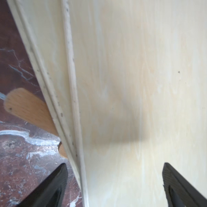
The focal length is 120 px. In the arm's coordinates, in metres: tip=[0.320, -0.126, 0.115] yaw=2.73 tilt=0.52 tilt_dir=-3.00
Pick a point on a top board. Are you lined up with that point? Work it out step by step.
Top board: pixel (146, 72)
Going straight down, the gripper lands at: (109, 160)
Offset right in the image: about 0.049 m
Offset up in the image: about 0.074 m
Image right, in the arm's axes = (cos(yaw), sin(yaw)) = (cos(2.73), sin(2.73)) = (-0.916, 0.400)
Image up, in the arm's axes = (-sin(yaw), cos(yaw)) = (-0.400, -0.916)
Move = offset right * image right + offset up * image up = 0.049 * (-0.916, 0.400) + 0.074 * (-0.400, -0.916) = (-0.074, -0.048) m
Goal = tip + move = (0.320, -0.126) + (-0.074, -0.048) = (0.246, -0.174) m
Distance to move = sqrt((-0.074)^2 + (-0.048)^2) = 0.088 m
Lined up (within 0.02 m)? 0.088 >= 0.02, so no
